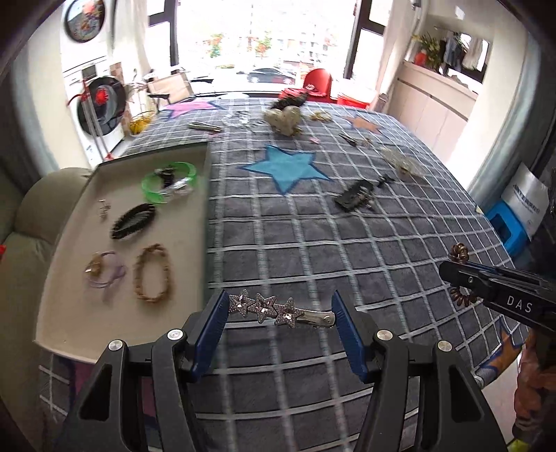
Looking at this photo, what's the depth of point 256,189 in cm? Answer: 27.2 cm
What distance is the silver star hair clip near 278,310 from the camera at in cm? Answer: 12.0 cm
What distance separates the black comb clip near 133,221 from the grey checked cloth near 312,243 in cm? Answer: 21.3 cm
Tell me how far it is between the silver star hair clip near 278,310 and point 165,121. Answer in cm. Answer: 53.2 cm
